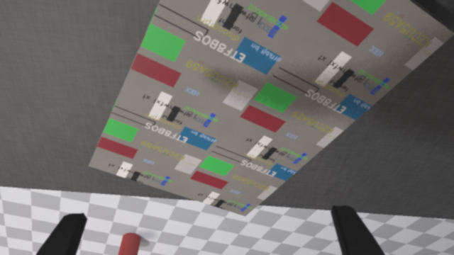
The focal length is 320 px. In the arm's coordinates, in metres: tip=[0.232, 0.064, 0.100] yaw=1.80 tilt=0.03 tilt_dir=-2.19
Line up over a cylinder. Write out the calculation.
Cylinder: pixel (130, 244)
Going straight down, the gripper lands at: (216, 57)
Error right in the picture ≈ -0.122 m
Error up in the picture ≈ -0.265 m
Picture right, in the arm's axes = (cos(yaw), sin(yaw)) = (cos(1.80), sin(1.80)) = (-0.227, 0.974)
Picture up, in the arm's axes = (-sin(yaw), cos(yaw)) = (-0.974, -0.227)
Move = error right * picture right + error up * picture up = -0.122 * (-0.227, 0.974) + (-0.265) * (-0.974, -0.227) = (0.286, -0.059) m
Target = tip + move = (0.232, 0.064) + (0.286, -0.059) = (0.518, 0.005) m
Length of the move = sqrt(0.286^2 + (-0.059)^2) = 0.292 m
Lined up to begin with (within 0.02 m)? 0.292 >= 0.02, so no
